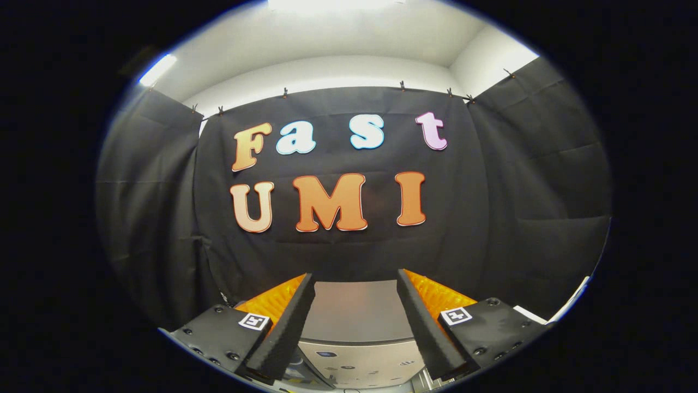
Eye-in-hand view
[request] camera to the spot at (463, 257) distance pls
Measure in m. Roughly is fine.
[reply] 0.84 m.
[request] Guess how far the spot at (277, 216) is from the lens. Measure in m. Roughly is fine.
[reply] 0.88 m.
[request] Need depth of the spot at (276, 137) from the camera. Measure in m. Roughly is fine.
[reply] 0.92 m.
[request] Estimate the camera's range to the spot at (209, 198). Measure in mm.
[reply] 867 mm.
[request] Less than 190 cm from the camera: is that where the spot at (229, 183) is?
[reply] Yes.
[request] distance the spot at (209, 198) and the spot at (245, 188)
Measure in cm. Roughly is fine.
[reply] 33 cm.
